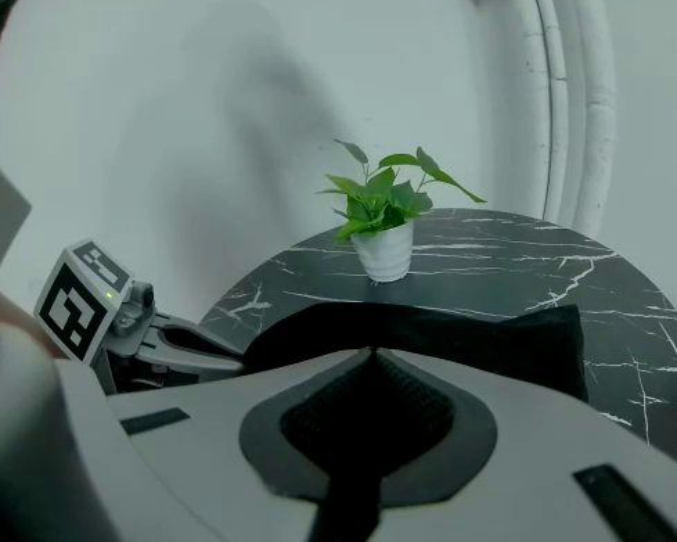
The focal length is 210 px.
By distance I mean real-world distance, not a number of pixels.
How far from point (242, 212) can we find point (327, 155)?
0.269m

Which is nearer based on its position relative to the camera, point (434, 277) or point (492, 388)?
point (492, 388)

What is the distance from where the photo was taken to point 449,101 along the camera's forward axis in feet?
1.766

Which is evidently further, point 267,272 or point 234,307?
point 267,272

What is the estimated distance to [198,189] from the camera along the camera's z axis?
1.484ft

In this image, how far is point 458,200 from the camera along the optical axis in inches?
27.12

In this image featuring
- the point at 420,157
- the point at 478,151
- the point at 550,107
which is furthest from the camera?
the point at 478,151

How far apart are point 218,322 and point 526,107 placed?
0.965 metres

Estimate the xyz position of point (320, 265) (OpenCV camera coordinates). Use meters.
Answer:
(-0.038, -0.011, 0.447)

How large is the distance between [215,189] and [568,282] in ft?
2.396

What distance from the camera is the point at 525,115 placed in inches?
15.16

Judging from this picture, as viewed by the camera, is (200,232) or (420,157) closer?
(420,157)

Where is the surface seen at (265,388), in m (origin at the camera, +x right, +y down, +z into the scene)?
(-0.029, 0.045, 0.076)

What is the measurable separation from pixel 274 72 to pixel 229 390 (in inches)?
24.72

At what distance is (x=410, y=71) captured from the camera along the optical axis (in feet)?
1.527

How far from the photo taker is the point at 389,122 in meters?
0.529

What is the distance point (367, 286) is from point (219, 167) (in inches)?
17.61

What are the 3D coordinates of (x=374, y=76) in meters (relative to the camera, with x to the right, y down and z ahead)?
(0.082, -0.557, 0.456)

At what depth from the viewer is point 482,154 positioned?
667 mm

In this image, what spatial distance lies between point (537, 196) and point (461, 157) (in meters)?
0.322

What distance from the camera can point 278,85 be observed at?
1.344 feet

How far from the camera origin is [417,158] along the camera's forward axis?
0.265 m

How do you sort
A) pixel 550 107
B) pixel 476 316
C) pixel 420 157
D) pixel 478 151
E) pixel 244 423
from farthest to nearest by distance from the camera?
1. pixel 478 151
2. pixel 550 107
3. pixel 420 157
4. pixel 476 316
5. pixel 244 423
